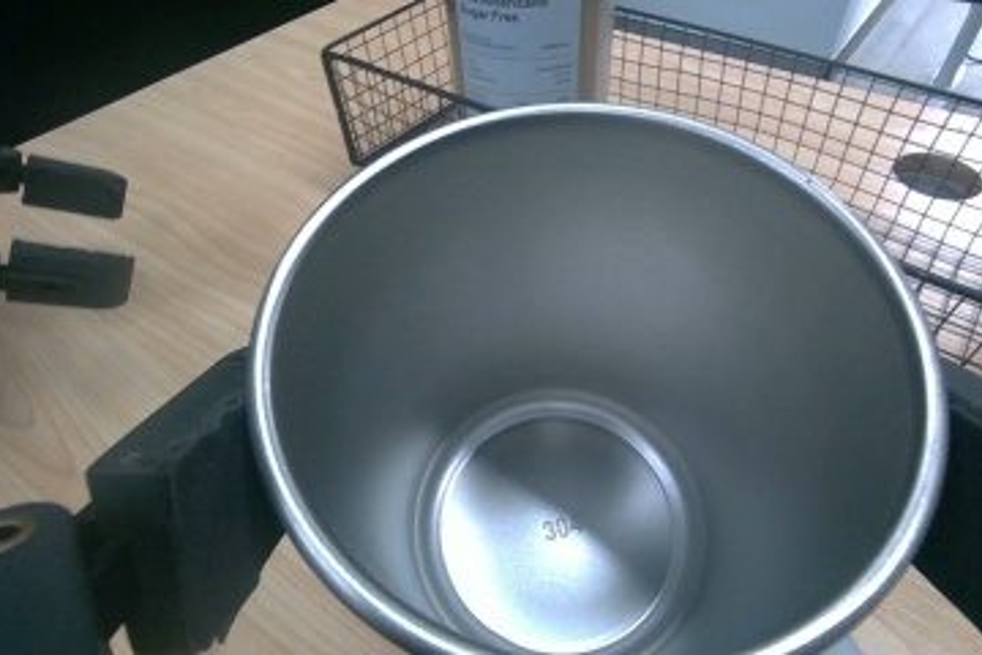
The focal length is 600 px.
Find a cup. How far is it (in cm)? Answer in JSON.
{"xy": [601, 394], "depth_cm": 12.1}
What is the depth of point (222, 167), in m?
0.40
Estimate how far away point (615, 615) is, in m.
0.10
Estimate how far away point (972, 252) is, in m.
0.32
